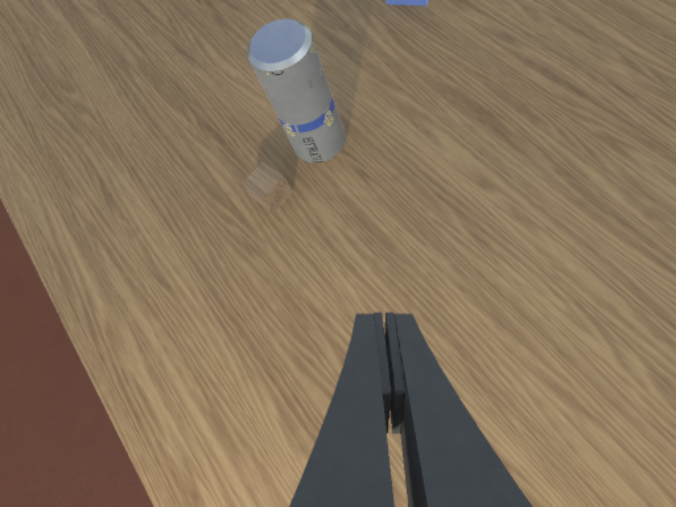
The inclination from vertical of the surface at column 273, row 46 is 90°.
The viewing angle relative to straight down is 28°.
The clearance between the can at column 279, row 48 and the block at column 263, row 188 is 31 mm.
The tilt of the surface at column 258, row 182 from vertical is 89°.
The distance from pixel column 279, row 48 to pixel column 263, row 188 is 128 mm.
